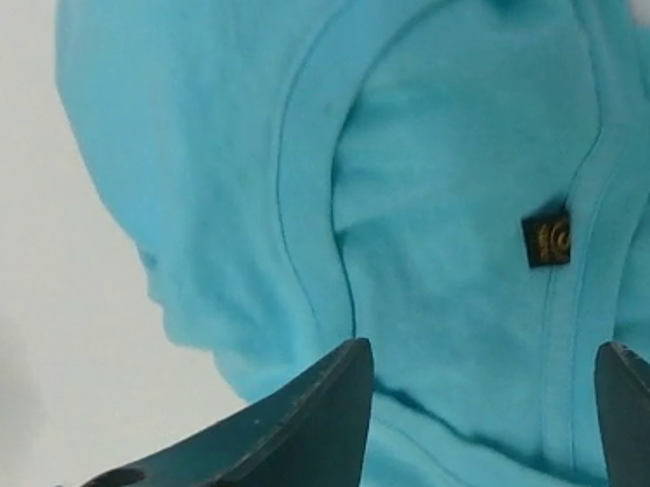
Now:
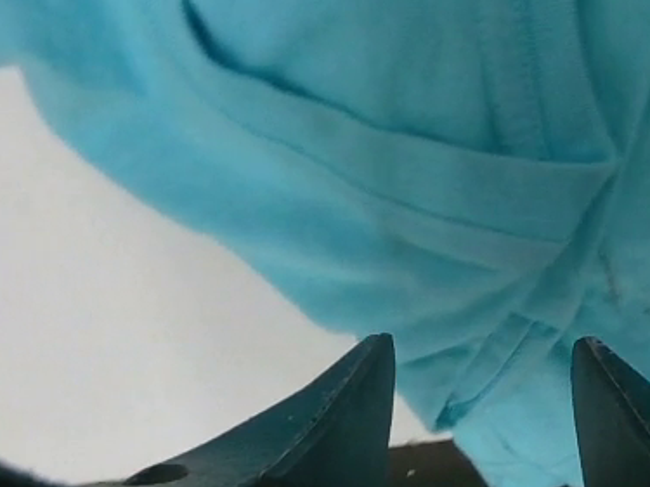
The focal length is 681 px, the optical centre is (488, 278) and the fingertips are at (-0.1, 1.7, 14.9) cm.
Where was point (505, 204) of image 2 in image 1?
out of view
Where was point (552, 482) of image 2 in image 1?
out of view
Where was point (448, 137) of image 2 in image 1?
[509, 453]
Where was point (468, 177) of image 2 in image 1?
[519, 480]
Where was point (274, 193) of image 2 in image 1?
[385, 458]
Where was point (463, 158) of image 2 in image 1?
[517, 468]
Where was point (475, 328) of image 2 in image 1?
out of view
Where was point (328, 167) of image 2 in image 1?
[425, 452]
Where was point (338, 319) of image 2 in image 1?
out of view
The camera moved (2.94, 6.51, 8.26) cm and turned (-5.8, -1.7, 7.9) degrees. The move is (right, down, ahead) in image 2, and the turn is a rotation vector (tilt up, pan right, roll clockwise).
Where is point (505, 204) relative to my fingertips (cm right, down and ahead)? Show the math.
Match in image 1: out of view, so can't triangulate
Depth ≈ 15.1 cm
Right of the camera = (x - centre x) · depth / focal length = (505 - 488) · 15.1 / 681 = 0.4 cm
Down from the camera = (y - centre y) · depth / focal length = (204 - 278) · 15.1 / 681 = -1.6 cm
From the fingertips = (right, down, depth) - fingertips = (0.4, -1.6, 15.1) - (-0.1, 1.7, 14.9) = (0.5, -3.3, 0.2) cm
Between the fingers? no
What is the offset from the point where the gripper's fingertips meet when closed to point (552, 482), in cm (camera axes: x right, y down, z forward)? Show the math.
Match in image 1: out of view, so can't triangulate
Depth ≈ 20.7 cm
Right of the camera = (x - centre x) · depth / focal length = (552 - 488) · 20.7 / 681 = 1.9 cm
Down from the camera = (y - centre y) · depth / focal length = (482 - 278) · 20.7 / 681 = 6.2 cm
From the fingertips = (right, down, depth) - fingertips = (1.9, 6.2, 20.7) - (-0.1, 1.7, 14.9) = (2.0, 4.5, 5.8) cm
Between the fingers? no
